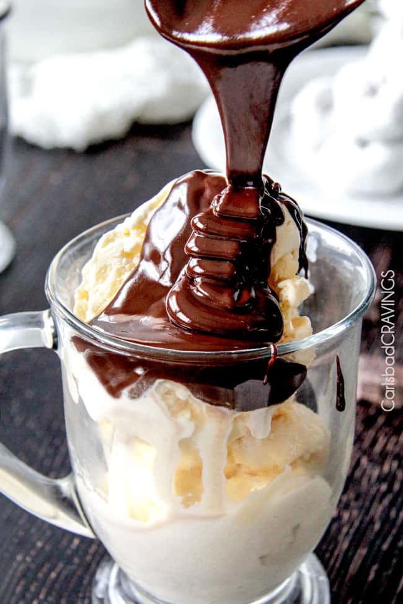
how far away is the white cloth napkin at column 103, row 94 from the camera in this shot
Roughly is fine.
Approx. 57 centimeters.
